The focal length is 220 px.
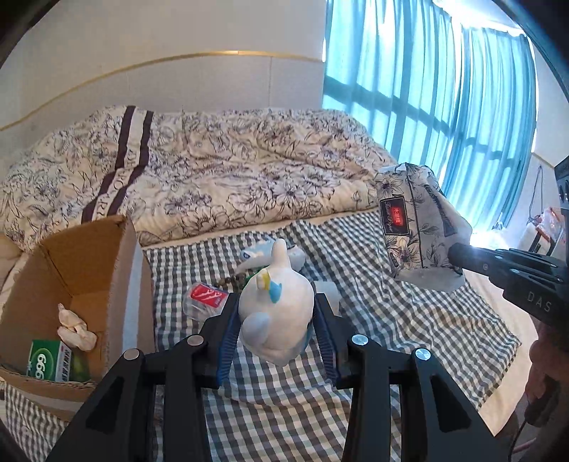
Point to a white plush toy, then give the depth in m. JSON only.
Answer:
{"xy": [275, 313], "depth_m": 0.088}

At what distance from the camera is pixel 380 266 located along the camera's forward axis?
41.6cm

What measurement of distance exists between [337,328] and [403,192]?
6.15 inches

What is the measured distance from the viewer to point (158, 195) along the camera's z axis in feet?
1.692

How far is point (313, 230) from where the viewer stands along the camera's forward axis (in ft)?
1.714

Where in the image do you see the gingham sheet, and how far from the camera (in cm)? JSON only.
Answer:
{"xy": [408, 320], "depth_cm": 31.5}

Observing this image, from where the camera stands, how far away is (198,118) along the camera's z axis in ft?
2.510

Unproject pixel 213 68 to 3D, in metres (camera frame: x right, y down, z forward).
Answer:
(-0.329, -0.932, 0.854)

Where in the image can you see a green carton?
[49, 360]

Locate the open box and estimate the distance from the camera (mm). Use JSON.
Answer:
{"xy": [89, 269], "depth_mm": 298}

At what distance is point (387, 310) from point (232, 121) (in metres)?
0.799

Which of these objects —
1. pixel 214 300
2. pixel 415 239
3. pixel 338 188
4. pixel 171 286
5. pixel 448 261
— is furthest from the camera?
pixel 338 188

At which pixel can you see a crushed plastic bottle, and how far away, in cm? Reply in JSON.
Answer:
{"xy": [204, 298], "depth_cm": 29.2}

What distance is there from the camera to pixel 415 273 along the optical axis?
0.154 meters

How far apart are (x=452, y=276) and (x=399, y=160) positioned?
6.353ft

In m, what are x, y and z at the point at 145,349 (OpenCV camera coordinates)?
(-0.153, 0.124, 0.202)

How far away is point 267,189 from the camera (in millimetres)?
535

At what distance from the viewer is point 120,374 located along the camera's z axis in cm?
5.1

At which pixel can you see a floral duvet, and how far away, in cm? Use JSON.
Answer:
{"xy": [221, 170], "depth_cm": 63.8}

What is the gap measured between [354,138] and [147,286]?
816mm

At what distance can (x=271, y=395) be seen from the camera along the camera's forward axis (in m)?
0.224

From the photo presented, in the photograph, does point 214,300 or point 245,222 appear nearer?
point 214,300

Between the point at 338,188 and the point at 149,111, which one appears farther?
the point at 149,111
